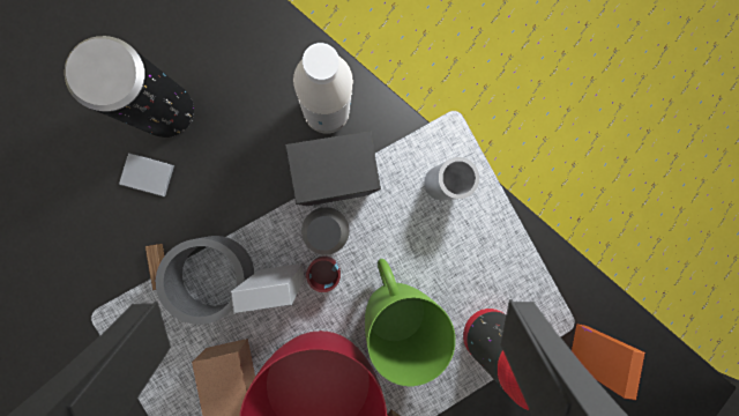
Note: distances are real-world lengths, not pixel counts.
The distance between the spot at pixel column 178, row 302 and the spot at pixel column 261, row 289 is 146 mm.
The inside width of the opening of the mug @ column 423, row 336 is 84 mm.
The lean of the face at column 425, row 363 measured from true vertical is 2°.
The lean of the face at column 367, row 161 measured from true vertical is 90°.
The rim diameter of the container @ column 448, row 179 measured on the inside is 37 mm.
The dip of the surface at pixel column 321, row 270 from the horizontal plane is 0°.
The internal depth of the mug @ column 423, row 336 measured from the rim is 103 mm.
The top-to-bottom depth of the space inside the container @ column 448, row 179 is 66 mm.
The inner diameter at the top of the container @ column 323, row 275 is 34 mm.
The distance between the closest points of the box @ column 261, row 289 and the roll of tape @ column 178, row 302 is 8 mm.
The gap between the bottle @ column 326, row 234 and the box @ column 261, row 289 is 30 mm.
